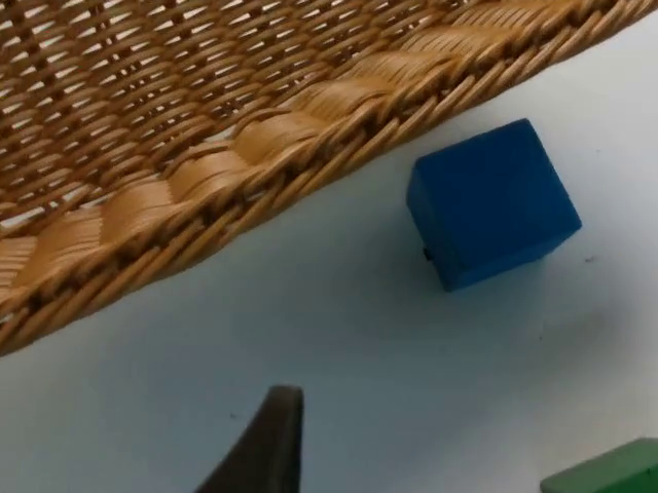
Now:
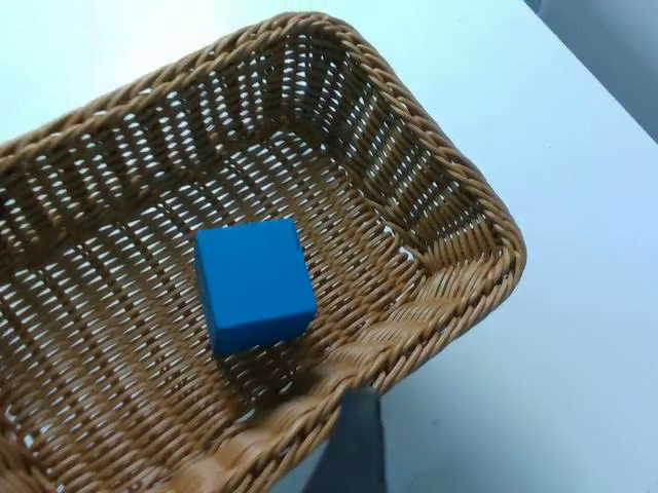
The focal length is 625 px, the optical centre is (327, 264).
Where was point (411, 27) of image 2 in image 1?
out of view
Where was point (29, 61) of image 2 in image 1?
out of view
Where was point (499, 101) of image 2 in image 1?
out of view
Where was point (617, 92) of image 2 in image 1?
out of view
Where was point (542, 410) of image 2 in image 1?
out of view
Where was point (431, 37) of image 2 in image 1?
out of view
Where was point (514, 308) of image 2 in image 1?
out of view
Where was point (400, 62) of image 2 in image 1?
out of view
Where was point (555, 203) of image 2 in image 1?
out of view
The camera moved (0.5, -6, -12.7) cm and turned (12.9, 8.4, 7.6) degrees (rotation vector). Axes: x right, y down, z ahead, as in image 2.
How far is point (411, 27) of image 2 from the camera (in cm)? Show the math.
In image 1: out of view, so can't triangulate
Estimated depth ≈ 58.8 cm
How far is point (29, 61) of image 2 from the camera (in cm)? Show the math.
In image 1: out of view, so can't triangulate
Estimated depth ≈ 54.9 cm
